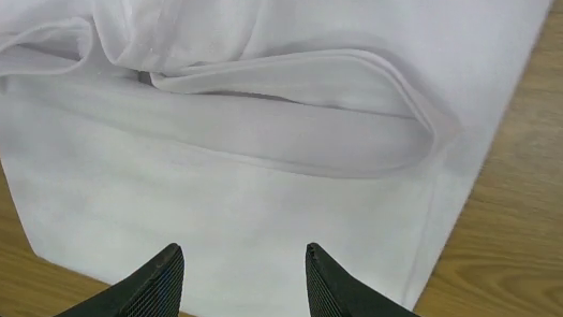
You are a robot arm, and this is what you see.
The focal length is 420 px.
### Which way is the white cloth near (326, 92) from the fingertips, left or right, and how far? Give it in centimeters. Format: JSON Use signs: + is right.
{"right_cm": 3.6}

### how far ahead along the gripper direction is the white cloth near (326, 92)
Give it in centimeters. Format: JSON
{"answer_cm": 7.2}

